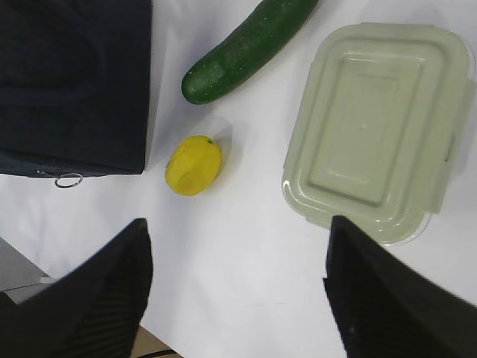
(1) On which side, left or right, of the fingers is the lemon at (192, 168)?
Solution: left
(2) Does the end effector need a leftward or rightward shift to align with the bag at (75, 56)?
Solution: left
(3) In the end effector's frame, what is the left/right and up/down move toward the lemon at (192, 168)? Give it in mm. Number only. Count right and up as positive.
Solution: [-39, -77]
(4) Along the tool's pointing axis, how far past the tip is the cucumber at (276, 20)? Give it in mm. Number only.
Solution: 243
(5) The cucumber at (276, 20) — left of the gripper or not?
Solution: no
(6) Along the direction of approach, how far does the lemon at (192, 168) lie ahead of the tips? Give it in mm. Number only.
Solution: 226
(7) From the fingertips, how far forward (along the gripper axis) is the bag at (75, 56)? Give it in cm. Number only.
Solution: 26.6
